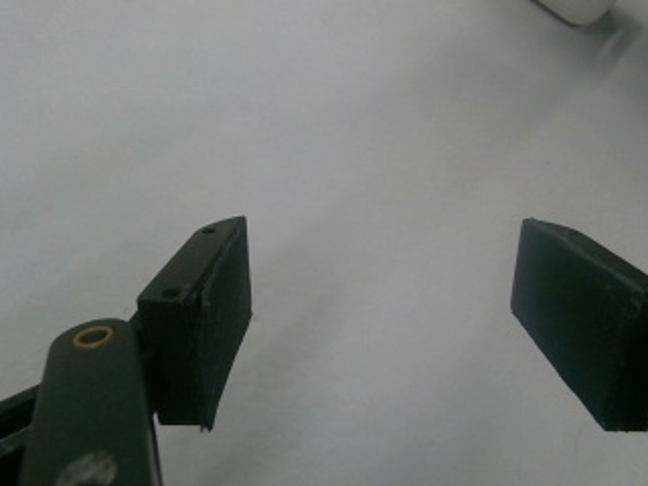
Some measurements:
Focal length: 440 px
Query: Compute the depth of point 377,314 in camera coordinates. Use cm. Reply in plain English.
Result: About 17.1 centimeters from the camera.
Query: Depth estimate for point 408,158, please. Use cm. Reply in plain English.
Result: Somewhere near 21.5 centimeters.
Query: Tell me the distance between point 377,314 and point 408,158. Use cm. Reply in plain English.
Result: Close to 8.4 centimeters.
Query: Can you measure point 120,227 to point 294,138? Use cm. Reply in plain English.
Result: Around 8.4 centimeters.
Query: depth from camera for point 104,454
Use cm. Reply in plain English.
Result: I'd estimate 4.9 centimeters.
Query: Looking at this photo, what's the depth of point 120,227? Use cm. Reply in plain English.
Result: Somewhere near 16.3 centimeters.
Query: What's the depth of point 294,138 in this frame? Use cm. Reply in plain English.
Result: About 20.3 centimeters.
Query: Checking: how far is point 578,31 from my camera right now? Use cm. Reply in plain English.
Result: Around 31.5 centimeters.
